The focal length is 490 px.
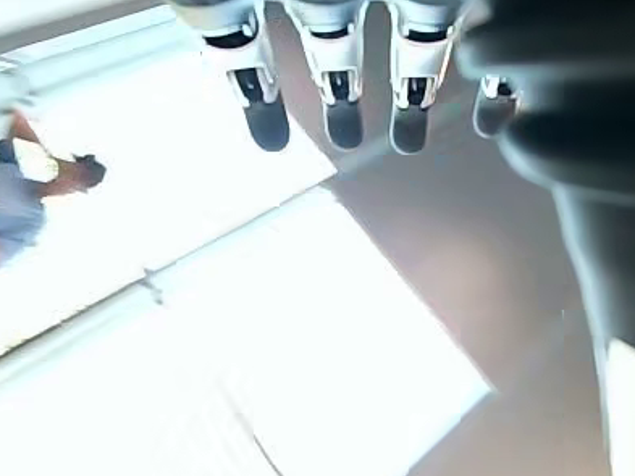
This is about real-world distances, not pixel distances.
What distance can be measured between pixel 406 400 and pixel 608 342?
184.7 cm

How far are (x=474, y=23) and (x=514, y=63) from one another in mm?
30

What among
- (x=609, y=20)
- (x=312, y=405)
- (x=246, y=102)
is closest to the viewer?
(x=609, y=20)

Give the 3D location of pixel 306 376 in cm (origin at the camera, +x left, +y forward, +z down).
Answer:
(3.6, 184.8, 50.2)

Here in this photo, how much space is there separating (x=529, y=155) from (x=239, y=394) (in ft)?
6.093

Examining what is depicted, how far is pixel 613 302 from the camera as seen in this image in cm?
8.4

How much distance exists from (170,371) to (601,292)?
1.894m

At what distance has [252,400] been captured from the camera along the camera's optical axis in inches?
71.15

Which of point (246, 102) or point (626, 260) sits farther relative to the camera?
point (246, 102)

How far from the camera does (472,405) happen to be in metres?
1.814

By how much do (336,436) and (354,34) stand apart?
1797 millimetres

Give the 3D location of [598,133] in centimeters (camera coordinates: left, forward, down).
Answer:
(-3.9, 6.3, -1.4)

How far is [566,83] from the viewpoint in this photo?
0.060m

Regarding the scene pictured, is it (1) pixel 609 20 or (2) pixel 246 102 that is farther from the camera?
(2) pixel 246 102

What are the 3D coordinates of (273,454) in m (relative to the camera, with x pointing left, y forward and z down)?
(0.139, 1.739, 0.721)

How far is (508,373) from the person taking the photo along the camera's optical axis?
1835 mm

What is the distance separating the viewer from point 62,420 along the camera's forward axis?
176.0 centimetres

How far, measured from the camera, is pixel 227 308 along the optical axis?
192.8 cm

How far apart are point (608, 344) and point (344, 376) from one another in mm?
1829

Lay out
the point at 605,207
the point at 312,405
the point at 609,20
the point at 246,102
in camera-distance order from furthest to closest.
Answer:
the point at 312,405
the point at 246,102
the point at 605,207
the point at 609,20

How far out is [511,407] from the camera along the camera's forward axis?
1785 mm

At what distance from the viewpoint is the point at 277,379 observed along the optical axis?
183.9cm

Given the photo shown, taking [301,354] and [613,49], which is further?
[301,354]
